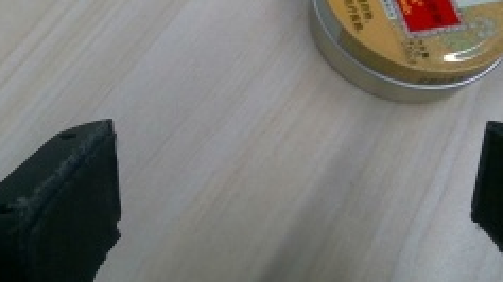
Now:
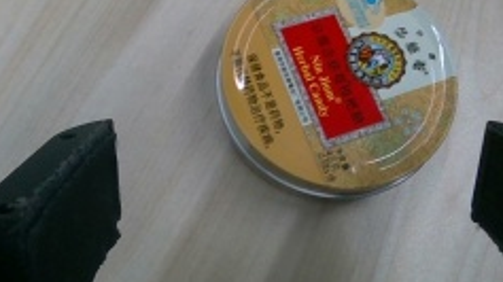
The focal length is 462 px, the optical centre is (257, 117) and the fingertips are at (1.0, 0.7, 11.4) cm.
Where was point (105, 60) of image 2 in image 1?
out of view
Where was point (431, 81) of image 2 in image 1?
out of view
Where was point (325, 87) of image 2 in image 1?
out of view
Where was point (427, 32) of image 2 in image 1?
out of view
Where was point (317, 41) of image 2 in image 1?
out of view
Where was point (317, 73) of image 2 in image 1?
out of view
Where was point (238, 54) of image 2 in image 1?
out of view
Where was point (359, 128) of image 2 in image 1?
[438, 27]
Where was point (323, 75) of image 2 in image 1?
out of view
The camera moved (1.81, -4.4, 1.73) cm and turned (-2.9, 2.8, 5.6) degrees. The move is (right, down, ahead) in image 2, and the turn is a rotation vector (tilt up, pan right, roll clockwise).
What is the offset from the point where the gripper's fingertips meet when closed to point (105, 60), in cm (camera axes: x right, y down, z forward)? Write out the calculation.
Match in image 1: out of view, so can't triangulate
Depth: about 15.5 cm
Right of the camera = (x - centre x) * depth / focal length = (105 - 257) * 15.5 / 462 = -5.1 cm
Down from the camera = (y - centre y) * depth / focal length = (60 - 117) * 15.5 / 462 = -1.9 cm
From the fingertips = (right, down, depth) - fingertips = (-5.1, -1.9, 15.5) - (1.0, 0.7, 11.4) = (-6.1, -2.6, 4.1) cm
Is that point where the fingertips would close? no
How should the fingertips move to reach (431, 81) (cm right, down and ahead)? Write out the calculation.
Match in image 1: out of view, so can't triangulate
Depth: about 13.5 cm
Right of the camera = (x - centre x) * depth / focal length = (431 - 257) * 13.5 / 462 = 5.1 cm
Down from the camera = (y - centre y) * depth / focal length = (81 - 117) * 13.5 / 462 = -1.1 cm
From the fingertips = (right, down, depth) - fingertips = (5.1, -1.1, 13.5) - (1.0, 0.7, 11.4) = (4.1, -1.8, 2.1) cm
Is that point where the fingertips would close? no
